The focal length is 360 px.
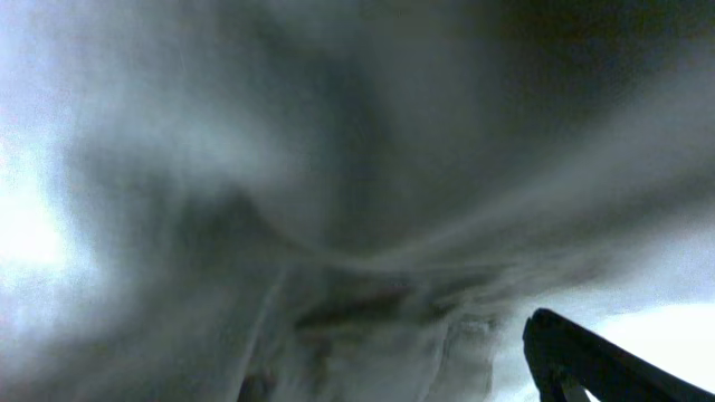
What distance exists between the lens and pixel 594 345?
0.071 m

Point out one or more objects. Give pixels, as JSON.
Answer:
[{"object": "shorts", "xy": [334, 191]}]

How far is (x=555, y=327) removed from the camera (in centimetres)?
8.3

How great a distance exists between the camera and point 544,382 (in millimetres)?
86
